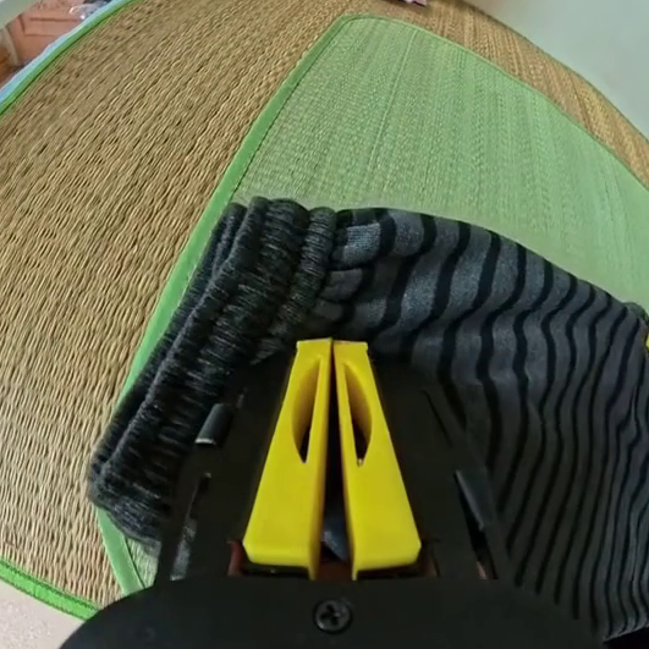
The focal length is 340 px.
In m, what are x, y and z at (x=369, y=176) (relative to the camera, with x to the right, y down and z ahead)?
(0.039, -0.132, 0.290)

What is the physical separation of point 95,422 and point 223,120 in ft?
0.86

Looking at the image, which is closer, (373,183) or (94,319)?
(94,319)

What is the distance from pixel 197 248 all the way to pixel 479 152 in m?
0.32

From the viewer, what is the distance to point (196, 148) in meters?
0.26

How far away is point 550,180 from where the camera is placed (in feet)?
1.19

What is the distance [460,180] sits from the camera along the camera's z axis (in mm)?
317

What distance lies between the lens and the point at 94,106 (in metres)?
0.24

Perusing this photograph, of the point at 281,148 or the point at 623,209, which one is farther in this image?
the point at 623,209

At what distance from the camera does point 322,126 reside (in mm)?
296

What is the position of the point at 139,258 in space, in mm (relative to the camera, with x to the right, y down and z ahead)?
(-127, -47, 217)

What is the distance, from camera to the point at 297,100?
0.30 m

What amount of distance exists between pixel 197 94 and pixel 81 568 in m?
0.39

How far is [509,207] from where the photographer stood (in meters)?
0.32

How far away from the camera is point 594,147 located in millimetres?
438

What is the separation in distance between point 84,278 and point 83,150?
125 mm

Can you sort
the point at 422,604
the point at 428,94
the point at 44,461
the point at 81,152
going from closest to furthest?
the point at 422,604
the point at 44,461
the point at 81,152
the point at 428,94

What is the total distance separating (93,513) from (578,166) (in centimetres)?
66.5

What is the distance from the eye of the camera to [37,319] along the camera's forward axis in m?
0.18

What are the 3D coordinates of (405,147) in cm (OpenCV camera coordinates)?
(7.8, -17.7, 31.3)

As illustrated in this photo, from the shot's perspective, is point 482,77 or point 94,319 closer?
point 94,319

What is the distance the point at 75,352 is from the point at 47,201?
13.1 centimetres

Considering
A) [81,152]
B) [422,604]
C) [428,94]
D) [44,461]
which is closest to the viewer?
[422,604]
